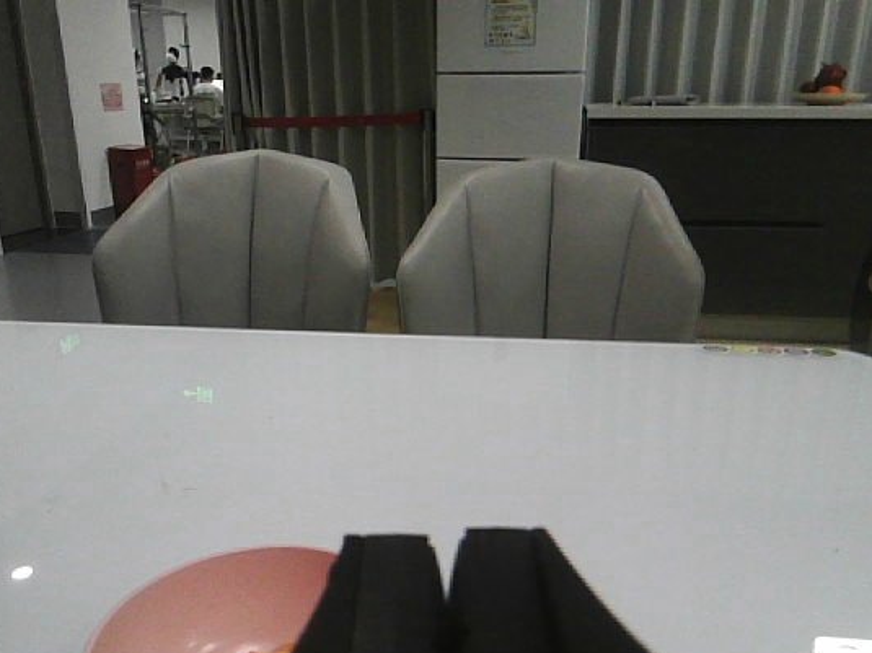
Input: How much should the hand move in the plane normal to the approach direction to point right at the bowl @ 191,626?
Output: Move 0.118 meters left and 0.180 meters down.
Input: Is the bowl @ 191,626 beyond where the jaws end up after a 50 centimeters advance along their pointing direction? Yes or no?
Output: no
